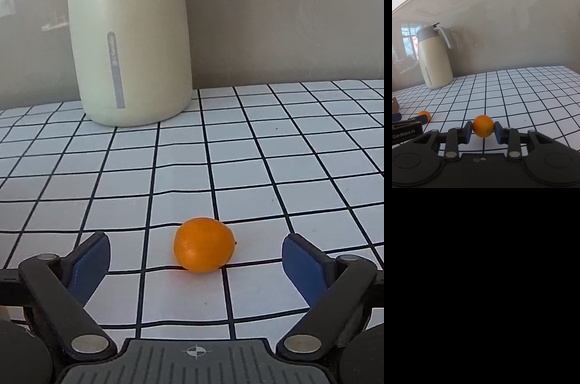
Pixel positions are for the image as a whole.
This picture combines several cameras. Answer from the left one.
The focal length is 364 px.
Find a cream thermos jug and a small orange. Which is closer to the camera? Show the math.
Cream thermos jug: pixel (129, 11), depth ≈ 33.1 cm
Small orange: pixel (204, 244), depth ≈ 18.9 cm
Depths: 18.9 < 33.1
Closer: small orange
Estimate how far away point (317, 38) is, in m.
0.48
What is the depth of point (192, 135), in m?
0.36
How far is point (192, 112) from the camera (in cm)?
40.8
